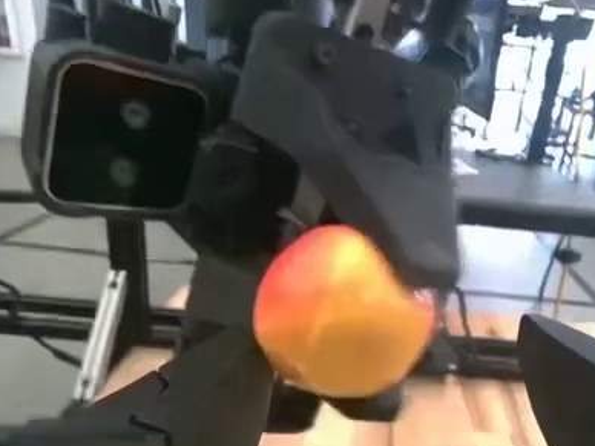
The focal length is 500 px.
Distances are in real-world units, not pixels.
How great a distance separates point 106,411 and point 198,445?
13 millimetres

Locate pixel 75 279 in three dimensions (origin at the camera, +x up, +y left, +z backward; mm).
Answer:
(-312, 1187, -2847)

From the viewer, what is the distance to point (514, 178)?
112.1 cm

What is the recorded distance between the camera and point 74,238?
3400mm

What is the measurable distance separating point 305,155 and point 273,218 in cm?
4.6

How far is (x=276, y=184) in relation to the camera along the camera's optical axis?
0.161 m

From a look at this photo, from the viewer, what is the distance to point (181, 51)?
16.4 cm

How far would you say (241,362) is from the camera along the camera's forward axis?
0.083m

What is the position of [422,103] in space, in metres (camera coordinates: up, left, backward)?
(0.033, -0.035, -0.135)

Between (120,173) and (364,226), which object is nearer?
(364,226)

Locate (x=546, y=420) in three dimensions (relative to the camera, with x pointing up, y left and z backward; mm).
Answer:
(-37, -47, -86)

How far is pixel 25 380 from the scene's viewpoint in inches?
75.84

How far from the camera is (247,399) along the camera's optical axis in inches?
3.38

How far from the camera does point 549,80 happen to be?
1.268 meters

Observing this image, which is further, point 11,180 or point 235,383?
point 11,180

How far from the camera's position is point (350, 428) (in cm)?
53.5

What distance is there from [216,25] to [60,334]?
0.637 m

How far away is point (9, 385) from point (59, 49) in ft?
6.914

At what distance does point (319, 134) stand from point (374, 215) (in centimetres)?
3.3

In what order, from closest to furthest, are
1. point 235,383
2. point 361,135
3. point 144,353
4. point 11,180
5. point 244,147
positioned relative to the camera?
point 235,383 → point 361,135 → point 244,147 → point 144,353 → point 11,180

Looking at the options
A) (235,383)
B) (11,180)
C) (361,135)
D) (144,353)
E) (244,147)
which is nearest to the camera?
(235,383)

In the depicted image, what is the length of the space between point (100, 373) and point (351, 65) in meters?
0.568

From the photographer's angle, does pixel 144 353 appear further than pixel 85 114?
Yes
